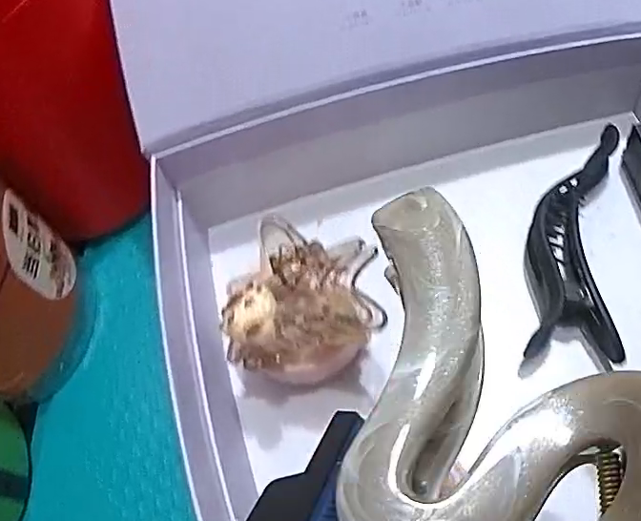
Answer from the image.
[request] How far into the scene is the teal mat at <113, 391>, counting from the camera?
[a] 24cm [b] 13cm [c] 47cm
[reply] a
[request] is the spot at pixel <381, 154> more distant from the lens than the spot at pixel <408, 305>
[a] Yes [b] No
[reply] a
[request] How far is it from the teal mat at <113, 391> over to the spot at pixel <371, 341>?
[a] 12cm [b] 28cm [c] 18cm [d] 8cm
[reply] a
[request] What distance separates the spot at pixel <127, 461> from the camera?
[a] 23cm [b] 13cm [c] 8cm
[reply] a
[request] Can you estimate how far the spot at pixel <271, 410> is from the spot at pixel <408, 305>?
[a] 26cm [b] 6cm [c] 13cm [d] 3cm
[reply] c
[request] distance between the spot at pixel <439, 73> and the spot at pixel <568, 38>?
[a] 19cm [b] 6cm [c] 10cm
[reply] b
[request] Estimate the distance from the camera to the spot at pixel <568, 38>.
[a] 98cm [b] 10cm [c] 45cm [d] 21cm
[reply] d
